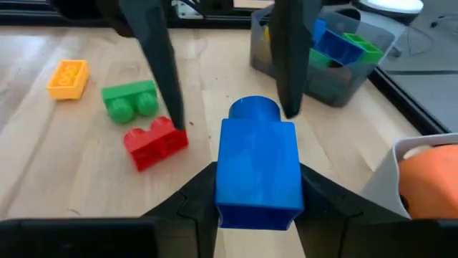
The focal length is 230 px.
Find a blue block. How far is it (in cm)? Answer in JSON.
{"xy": [258, 196], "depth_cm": 7.9}
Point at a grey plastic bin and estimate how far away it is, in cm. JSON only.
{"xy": [333, 84], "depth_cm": 32.9}
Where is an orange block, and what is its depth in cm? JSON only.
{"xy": [69, 79], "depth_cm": 30.3}
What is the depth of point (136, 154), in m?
0.23
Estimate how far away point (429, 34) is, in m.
2.96
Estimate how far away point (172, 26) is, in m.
0.47
